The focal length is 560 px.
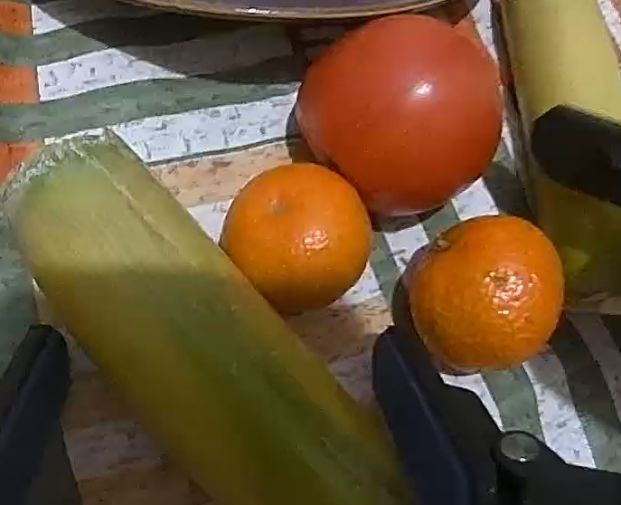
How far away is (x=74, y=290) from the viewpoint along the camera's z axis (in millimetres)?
97

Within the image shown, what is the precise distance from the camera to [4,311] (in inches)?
4.52

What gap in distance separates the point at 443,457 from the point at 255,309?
0.044m

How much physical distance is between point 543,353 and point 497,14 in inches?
4.42

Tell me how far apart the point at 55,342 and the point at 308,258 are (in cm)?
5.5

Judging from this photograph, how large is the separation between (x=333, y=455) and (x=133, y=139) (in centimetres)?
9.4

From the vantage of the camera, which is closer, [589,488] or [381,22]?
[589,488]

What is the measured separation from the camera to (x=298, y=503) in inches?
3.61

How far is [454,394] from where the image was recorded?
95mm

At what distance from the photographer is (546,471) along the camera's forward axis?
2.97 inches

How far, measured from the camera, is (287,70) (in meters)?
0.157

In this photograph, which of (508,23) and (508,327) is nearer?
(508,327)

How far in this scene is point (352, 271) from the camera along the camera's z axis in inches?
4.91

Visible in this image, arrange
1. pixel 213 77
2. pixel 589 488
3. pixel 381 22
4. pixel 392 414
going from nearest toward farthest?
pixel 589 488, pixel 392 414, pixel 381 22, pixel 213 77

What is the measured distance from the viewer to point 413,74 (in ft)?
0.383

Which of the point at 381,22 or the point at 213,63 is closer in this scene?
the point at 381,22

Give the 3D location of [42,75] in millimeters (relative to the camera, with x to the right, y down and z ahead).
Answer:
(-74, -49, 137)

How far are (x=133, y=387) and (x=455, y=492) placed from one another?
0.193ft

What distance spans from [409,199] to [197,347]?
0.060 meters

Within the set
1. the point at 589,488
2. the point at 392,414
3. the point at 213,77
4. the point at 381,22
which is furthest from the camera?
the point at 213,77

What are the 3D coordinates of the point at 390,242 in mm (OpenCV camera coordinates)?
(21, -2, 144)

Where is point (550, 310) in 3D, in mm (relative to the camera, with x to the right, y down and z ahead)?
(55, 14, 119)

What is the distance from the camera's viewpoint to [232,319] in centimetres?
9.9
